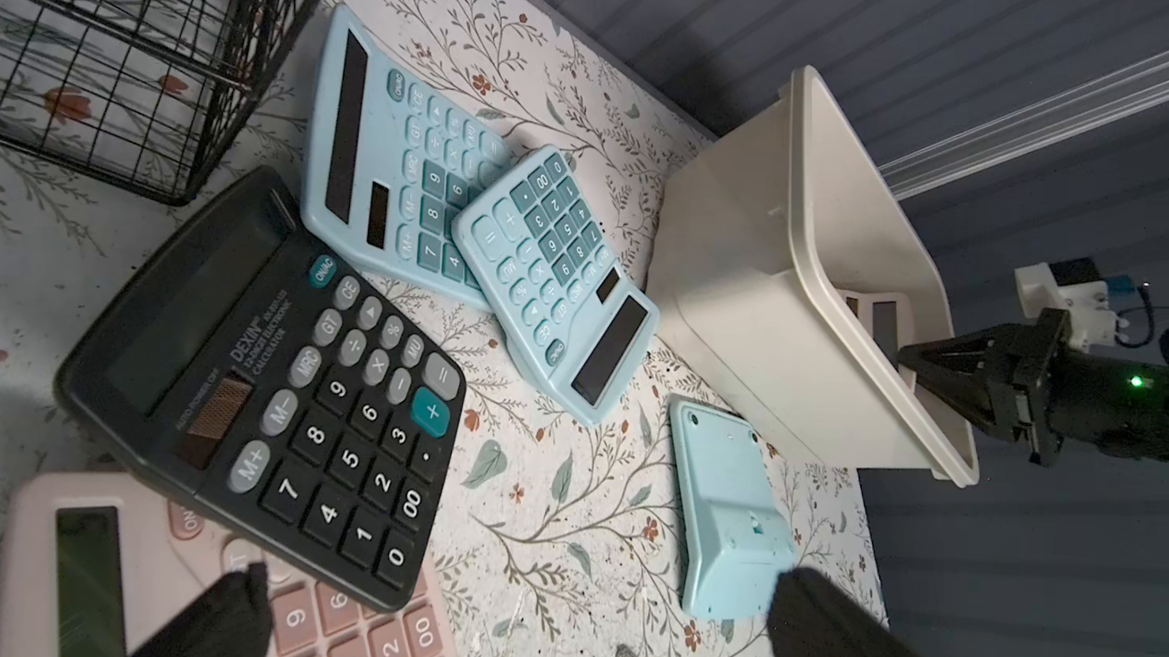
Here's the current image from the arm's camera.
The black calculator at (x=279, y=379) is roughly 0.147 meters across.
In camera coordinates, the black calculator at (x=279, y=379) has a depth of 0.206 meters.
